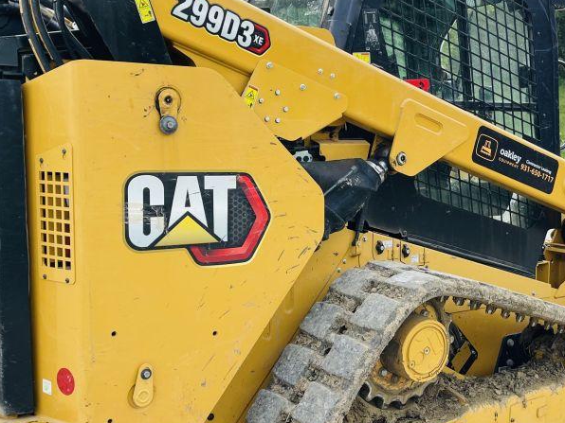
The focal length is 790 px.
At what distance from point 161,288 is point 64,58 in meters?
1.01

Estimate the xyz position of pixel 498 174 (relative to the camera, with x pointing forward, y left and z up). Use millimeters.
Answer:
(3615, -1013, 174)

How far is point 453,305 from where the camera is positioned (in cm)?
355

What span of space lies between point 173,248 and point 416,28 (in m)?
1.87

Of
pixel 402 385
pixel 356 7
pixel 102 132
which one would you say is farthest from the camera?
pixel 356 7

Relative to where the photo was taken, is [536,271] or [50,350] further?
[536,271]

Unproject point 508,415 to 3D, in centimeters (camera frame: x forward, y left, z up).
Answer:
(337, -100, -90)

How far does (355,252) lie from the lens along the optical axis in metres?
3.45

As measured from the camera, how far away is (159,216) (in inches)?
107

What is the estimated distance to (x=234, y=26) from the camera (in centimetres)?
297

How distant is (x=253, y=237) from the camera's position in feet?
9.49

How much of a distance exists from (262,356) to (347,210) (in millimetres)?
687

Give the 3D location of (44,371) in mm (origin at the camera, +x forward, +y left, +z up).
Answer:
(2835, 825, -560)

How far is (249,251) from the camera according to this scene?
9.47 ft

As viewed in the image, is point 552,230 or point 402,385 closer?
point 402,385

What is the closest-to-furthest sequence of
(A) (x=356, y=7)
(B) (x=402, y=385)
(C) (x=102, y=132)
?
(C) (x=102, y=132), (B) (x=402, y=385), (A) (x=356, y=7)

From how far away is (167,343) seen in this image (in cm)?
275

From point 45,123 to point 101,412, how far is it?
0.98 meters

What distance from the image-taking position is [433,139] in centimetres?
341

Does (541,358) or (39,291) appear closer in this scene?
(39,291)

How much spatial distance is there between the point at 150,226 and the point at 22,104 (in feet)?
2.04

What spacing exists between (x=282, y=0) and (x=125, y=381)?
8.36 ft

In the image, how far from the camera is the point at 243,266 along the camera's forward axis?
2873mm
